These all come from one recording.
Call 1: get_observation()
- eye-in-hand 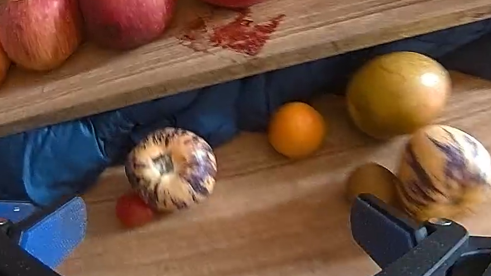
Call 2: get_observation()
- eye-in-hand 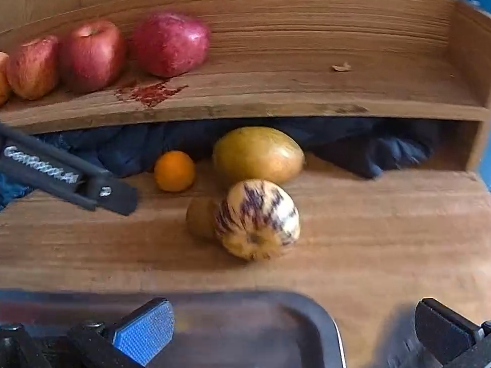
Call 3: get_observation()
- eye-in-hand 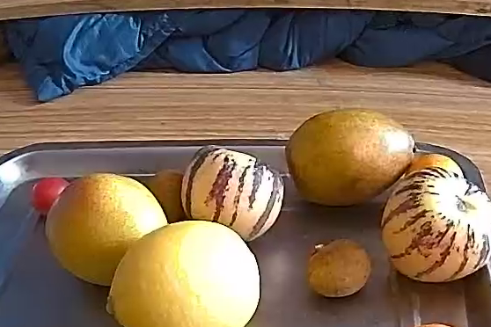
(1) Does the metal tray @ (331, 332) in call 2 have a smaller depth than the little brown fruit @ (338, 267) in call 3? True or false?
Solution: true
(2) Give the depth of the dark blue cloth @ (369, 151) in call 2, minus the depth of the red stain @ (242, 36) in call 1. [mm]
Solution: 50
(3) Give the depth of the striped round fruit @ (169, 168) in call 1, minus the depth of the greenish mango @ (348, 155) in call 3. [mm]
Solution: -98
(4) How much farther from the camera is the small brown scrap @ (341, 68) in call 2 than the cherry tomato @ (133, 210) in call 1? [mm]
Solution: 63
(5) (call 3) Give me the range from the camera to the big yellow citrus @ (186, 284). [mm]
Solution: 260
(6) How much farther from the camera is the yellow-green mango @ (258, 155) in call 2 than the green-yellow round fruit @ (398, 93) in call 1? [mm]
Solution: 43
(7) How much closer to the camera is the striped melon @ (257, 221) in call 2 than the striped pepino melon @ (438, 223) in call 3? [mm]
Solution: 57
